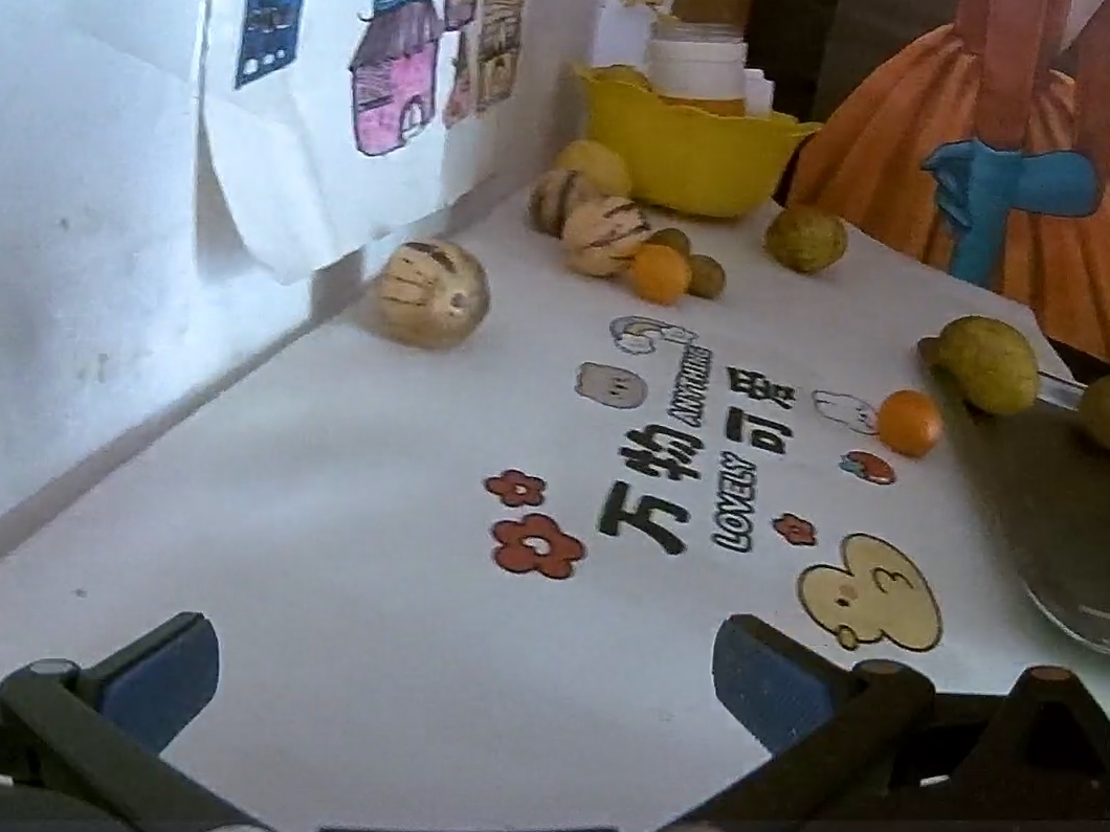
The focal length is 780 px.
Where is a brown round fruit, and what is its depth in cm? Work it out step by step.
Pixel: (433, 290)
Opposite edges: (377, 294), (489, 294)
Apparent size = 489 − 377 = 112 px
Actual size ≈ 5.1 cm
Depth = focal length × actual size ÷ apparent size = 780 × 5.1 ÷ 112 = 35.5 cm
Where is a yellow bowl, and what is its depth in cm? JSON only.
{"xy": [700, 162], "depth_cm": 55.8}
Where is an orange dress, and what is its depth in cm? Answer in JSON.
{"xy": [1101, 275], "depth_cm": 76.6}
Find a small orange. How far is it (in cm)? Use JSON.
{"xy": [909, 422], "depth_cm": 33.1}
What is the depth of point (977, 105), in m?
0.75
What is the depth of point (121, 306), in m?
0.23
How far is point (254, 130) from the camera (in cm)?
25.6
